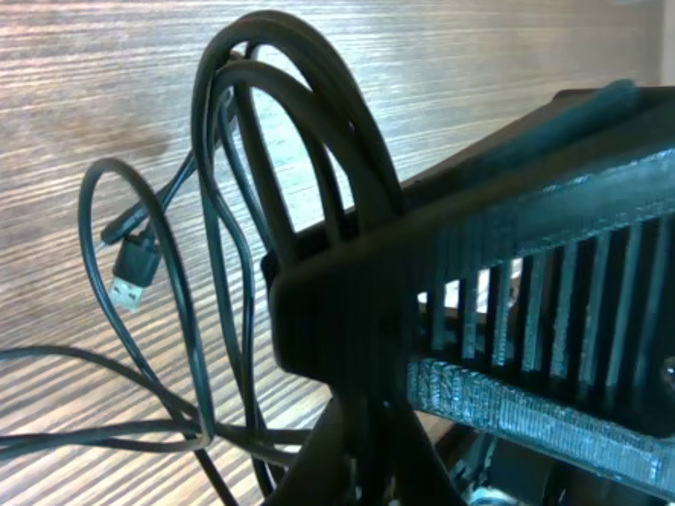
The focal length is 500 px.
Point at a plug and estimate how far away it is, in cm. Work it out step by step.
Location: (137, 260)
Endpoints: (123, 307), (146, 233)
Size in pixels = √((146 − 123)² + (307 − 233)²) = 77 px
Actual size ≈ 3.4 cm
Depth = focal length × actual size / size in pixels = 500 × 3.4 / 77 = 22.1 cm
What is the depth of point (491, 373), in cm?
7.8
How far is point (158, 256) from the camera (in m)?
0.211
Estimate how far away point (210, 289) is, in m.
0.247
